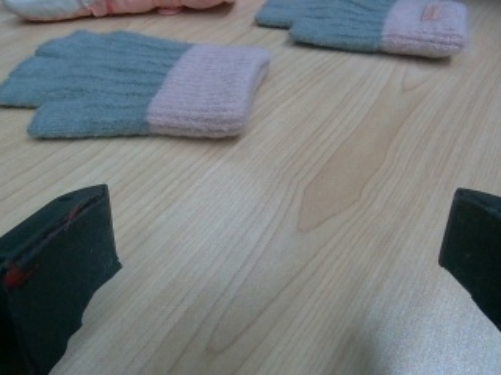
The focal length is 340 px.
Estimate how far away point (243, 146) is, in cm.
17.8
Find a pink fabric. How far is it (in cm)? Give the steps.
Position in the image: (425, 32)
Endpoints: (384, 28), (467, 28)
Size in pixels = 467 − 384 = 83 px
Physical size ≈ 5.3 cm
Depth = focal length × physical size / size in pixels = 340 × 5.3 / 83 = 21.7 cm
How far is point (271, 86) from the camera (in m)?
0.215
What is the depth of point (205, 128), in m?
0.176
